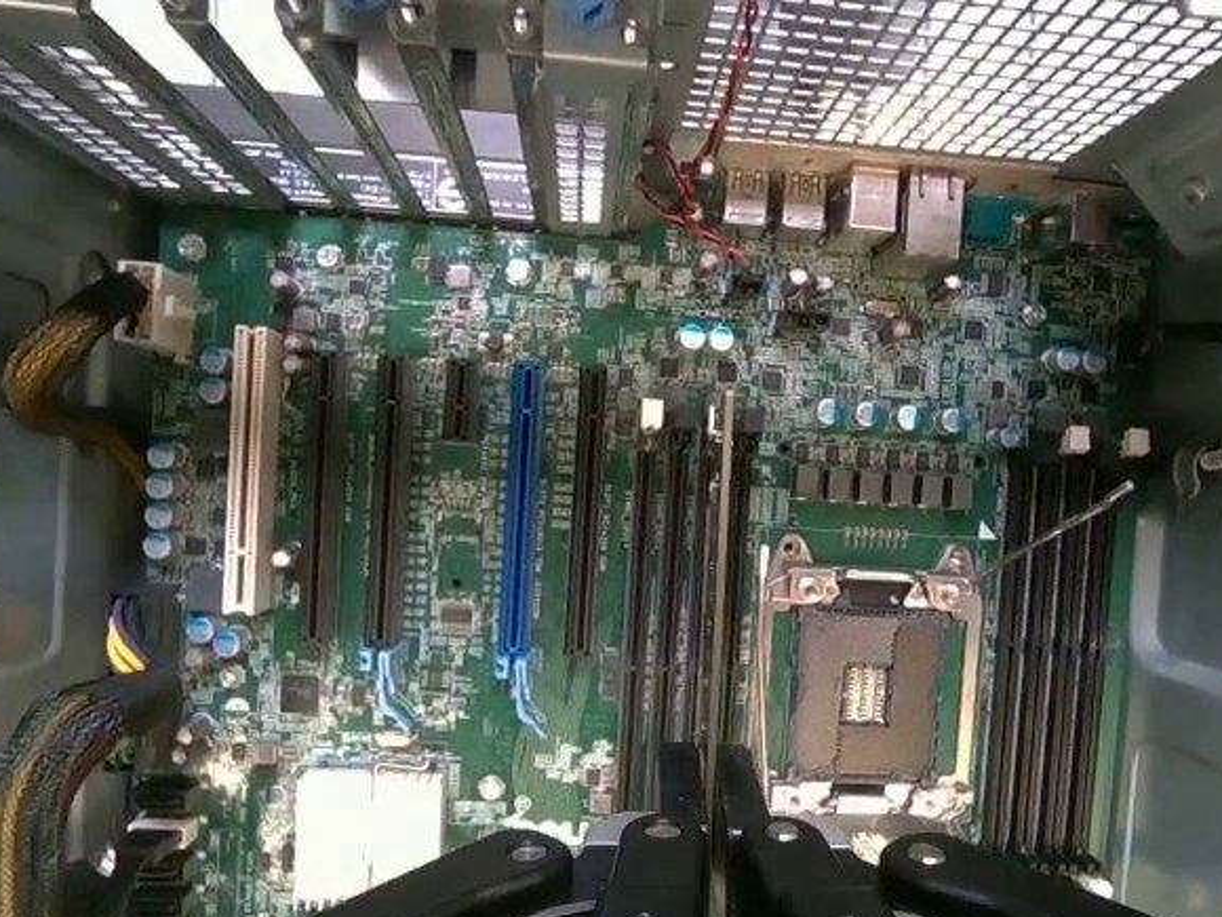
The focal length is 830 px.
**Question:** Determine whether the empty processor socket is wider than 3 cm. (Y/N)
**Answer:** Y.

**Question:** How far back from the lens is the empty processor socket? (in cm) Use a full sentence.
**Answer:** Looking through the camera, the empty processor socket is about 27.4 cm away.

